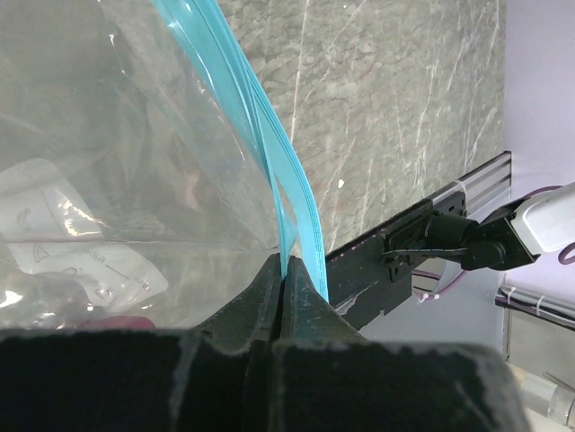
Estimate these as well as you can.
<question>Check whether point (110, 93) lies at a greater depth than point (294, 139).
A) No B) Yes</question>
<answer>A)</answer>
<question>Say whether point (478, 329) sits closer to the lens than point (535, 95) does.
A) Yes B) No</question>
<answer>B)</answer>
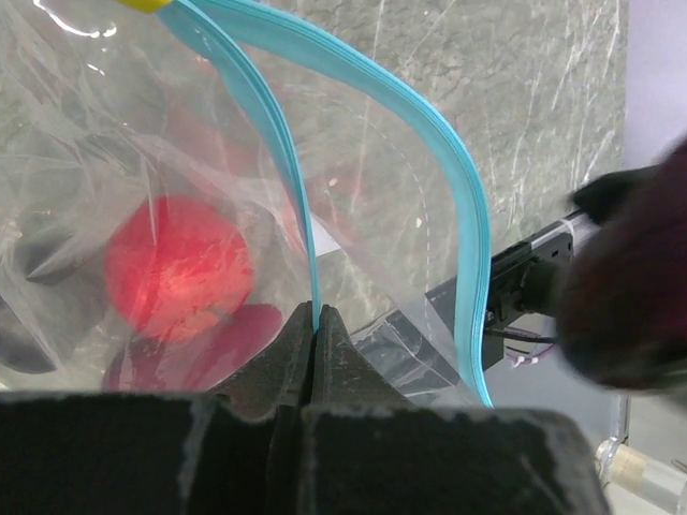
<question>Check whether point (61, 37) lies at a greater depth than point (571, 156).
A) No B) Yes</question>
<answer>A)</answer>
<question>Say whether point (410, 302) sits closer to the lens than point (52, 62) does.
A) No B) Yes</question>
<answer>A)</answer>
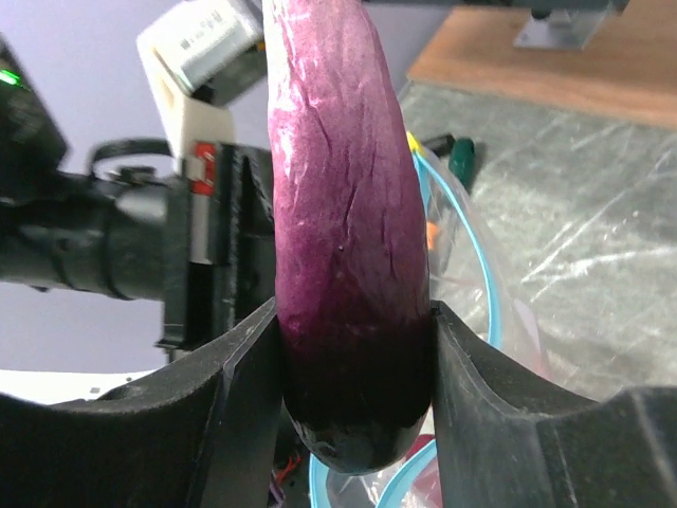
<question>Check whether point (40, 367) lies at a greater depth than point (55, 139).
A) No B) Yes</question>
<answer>B)</answer>
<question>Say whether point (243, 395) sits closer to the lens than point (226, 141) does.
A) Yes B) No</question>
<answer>A)</answer>
